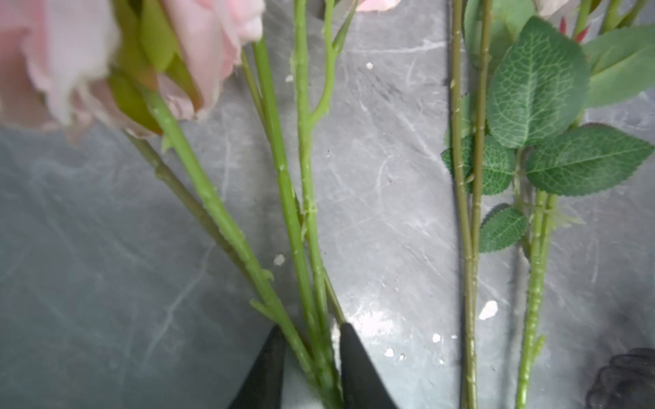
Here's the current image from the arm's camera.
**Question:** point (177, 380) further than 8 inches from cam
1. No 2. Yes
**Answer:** 1. No

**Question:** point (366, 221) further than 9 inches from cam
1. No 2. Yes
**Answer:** 1. No

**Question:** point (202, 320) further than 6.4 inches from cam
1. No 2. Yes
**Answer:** 1. No

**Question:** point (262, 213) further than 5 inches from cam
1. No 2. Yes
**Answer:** 1. No

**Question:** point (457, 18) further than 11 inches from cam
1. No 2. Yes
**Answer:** 1. No

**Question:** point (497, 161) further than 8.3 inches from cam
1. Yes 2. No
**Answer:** 2. No

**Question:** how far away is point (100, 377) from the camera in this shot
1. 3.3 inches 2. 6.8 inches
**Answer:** 1. 3.3 inches

